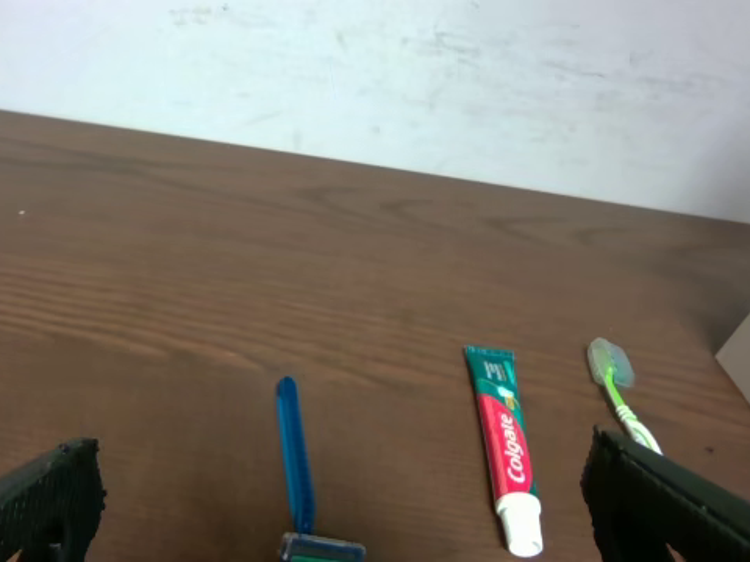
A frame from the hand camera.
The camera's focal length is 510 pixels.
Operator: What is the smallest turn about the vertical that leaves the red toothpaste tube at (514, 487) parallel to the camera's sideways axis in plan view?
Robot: 90°
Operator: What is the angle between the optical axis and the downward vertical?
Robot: 55°
